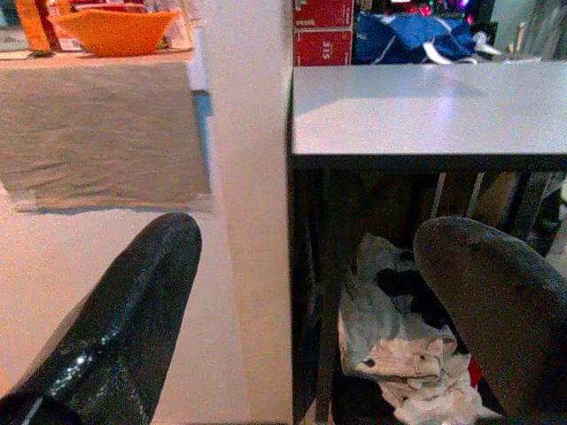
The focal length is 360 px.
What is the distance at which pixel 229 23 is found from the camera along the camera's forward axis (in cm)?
40.4

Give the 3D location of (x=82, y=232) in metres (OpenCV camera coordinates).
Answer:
(-0.325, 0.034, 0.579)

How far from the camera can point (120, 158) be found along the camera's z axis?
496 mm

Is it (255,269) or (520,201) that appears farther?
(520,201)

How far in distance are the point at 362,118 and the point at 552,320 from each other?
1.373ft

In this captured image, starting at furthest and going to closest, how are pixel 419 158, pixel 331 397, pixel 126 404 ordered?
pixel 331 397, pixel 419 158, pixel 126 404

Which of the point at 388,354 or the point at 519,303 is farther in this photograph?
the point at 388,354

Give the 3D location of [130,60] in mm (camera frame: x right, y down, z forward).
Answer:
(-196, -192, 455)

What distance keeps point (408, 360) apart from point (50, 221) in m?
0.667

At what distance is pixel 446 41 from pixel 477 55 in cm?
11.9

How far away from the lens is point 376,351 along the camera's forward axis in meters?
0.689

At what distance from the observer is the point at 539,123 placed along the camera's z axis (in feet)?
1.362

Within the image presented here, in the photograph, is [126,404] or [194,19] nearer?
[126,404]

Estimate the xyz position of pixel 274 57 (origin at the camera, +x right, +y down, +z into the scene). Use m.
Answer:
(-0.012, -0.180, 0.418)

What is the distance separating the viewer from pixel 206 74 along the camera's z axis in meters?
0.433

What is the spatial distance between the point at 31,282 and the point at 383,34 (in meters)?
1.010

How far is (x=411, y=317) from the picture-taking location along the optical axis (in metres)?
0.733

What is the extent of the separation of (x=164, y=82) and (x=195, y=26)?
7.7 cm

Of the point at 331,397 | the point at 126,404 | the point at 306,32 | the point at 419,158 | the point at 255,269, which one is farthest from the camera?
the point at 306,32

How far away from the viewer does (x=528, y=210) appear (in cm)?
101.5

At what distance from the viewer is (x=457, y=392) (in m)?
0.656

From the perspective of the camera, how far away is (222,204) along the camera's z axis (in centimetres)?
53.2

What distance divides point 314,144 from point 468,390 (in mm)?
583
